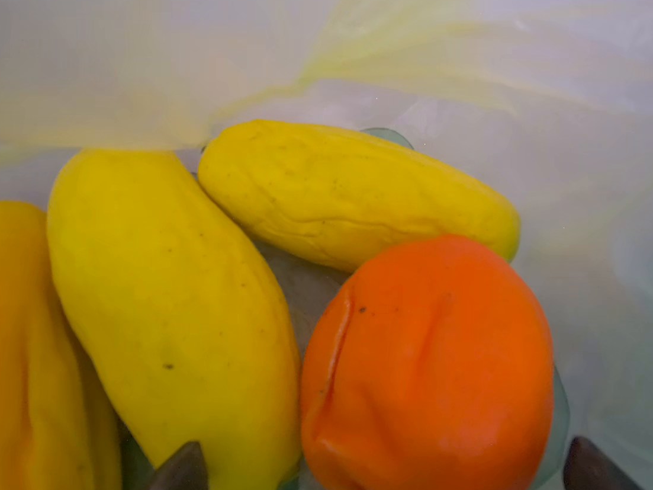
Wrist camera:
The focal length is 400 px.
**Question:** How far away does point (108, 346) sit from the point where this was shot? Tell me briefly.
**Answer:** By my estimate, point (108, 346) is 11.4 centimetres from the camera.

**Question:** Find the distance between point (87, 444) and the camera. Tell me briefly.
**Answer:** Point (87, 444) lies at roughly 11.6 centimetres from the camera.

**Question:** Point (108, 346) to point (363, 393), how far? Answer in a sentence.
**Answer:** In the real scene, point (108, 346) and point (363, 393) are separated by 6.8 centimetres, point to point.

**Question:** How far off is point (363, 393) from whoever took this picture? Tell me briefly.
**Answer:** The camera sees point (363, 393) at a depth of 9.4 centimetres.

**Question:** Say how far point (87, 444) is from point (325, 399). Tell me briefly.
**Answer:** The estimated distance from point (325, 399) to point (87, 444) is 6.6 centimetres.

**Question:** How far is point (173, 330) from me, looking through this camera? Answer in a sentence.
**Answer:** The estimated depth of point (173, 330) from the camera is 11.0 centimetres.

